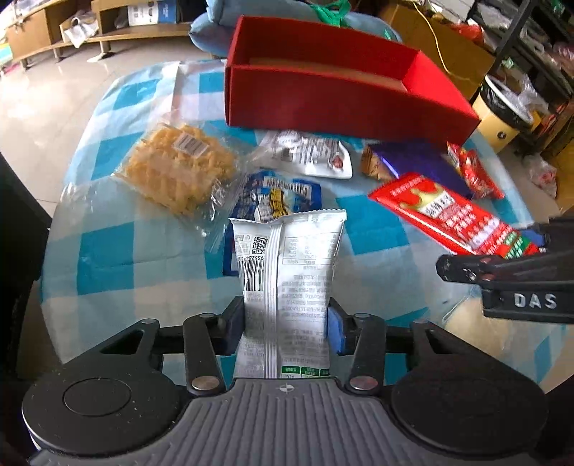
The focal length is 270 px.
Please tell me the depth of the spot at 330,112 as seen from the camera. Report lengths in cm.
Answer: 22.6 cm
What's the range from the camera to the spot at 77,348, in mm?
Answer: 137 mm
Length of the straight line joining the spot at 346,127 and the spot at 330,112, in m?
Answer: 0.026 m
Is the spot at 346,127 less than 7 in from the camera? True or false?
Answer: false
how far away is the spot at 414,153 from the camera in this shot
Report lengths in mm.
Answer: 234 mm
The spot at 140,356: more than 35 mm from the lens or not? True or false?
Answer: true
